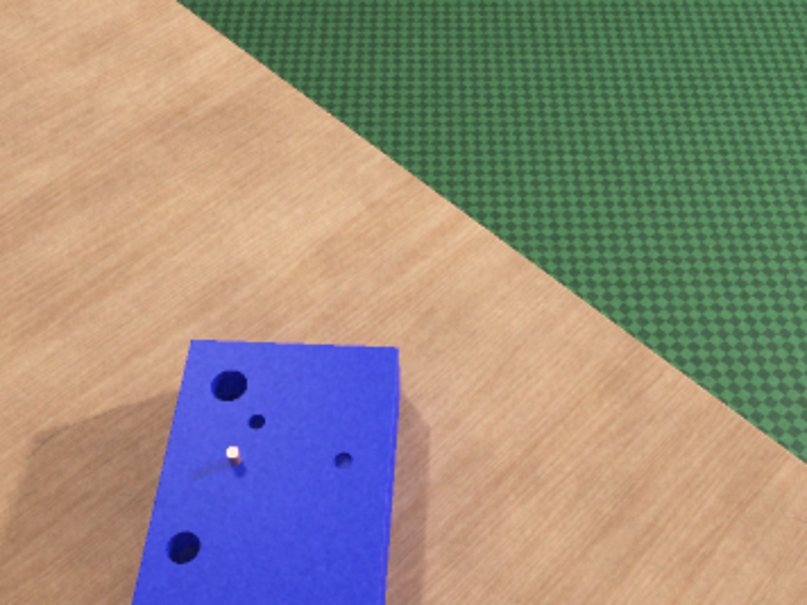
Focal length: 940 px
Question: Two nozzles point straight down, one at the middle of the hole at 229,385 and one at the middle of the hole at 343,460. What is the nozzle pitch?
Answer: ~58 mm

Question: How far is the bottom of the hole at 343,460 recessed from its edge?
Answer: ~3 mm

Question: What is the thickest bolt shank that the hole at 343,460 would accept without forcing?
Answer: ~7 mm

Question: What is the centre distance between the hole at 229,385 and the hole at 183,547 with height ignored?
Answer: ~68 mm

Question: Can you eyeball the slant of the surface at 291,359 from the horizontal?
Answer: ~0°

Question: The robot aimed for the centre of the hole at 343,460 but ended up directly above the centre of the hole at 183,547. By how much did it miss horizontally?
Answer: ~66 mm

